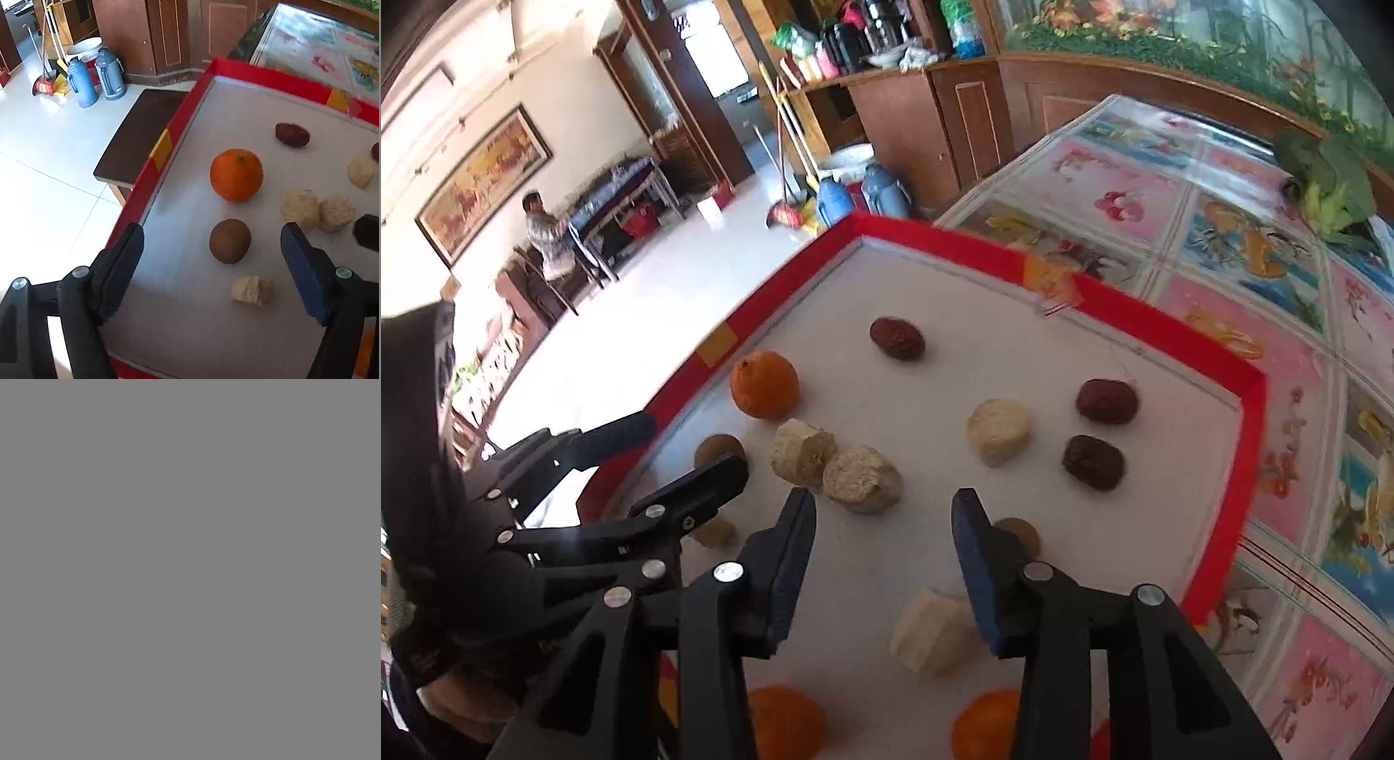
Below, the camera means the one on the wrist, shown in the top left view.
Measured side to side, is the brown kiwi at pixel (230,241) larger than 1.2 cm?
Yes
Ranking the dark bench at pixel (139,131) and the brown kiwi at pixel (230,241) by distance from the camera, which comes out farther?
dark bench
